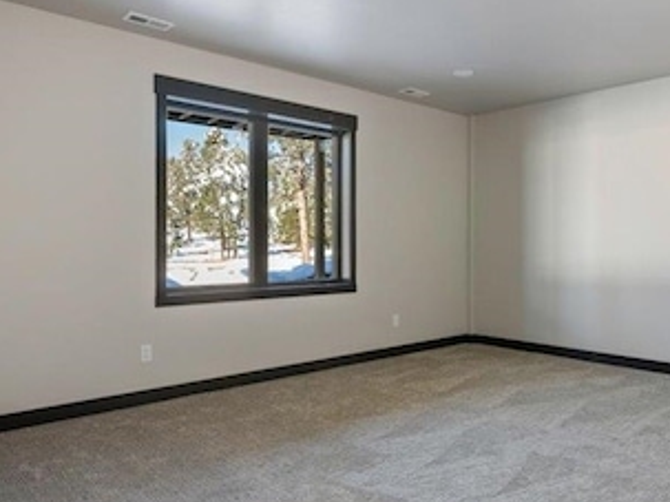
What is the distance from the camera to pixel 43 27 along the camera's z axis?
3966mm

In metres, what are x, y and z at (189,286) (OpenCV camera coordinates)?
(-1.08, 0.25, 4.76)

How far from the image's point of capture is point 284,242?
5.43 m

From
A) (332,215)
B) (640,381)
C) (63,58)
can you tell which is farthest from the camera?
(332,215)

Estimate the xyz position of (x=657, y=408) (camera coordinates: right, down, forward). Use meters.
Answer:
(2.16, 1.04, 4.12)

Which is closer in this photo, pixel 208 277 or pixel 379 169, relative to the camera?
pixel 208 277

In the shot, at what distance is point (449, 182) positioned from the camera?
261 inches

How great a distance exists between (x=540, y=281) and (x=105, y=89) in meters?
4.25

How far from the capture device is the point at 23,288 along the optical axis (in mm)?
3924

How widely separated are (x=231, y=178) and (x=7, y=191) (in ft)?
5.46

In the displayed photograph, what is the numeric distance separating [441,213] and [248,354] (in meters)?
2.66

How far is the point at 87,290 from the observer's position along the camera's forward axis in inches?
164

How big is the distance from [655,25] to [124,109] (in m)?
3.55

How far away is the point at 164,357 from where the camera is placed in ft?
14.9

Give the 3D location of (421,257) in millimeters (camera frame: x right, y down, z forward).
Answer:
(888, 57, 6367)

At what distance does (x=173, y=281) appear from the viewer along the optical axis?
15.4 feet

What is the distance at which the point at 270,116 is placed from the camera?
514 cm

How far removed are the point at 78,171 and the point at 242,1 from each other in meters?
1.53

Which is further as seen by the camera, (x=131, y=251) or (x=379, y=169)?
(x=379, y=169)

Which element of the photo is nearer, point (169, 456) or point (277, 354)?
point (169, 456)

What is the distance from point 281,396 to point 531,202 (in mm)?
3219

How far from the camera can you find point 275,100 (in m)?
5.14

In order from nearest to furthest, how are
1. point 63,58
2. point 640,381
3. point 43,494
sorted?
point 43,494
point 63,58
point 640,381
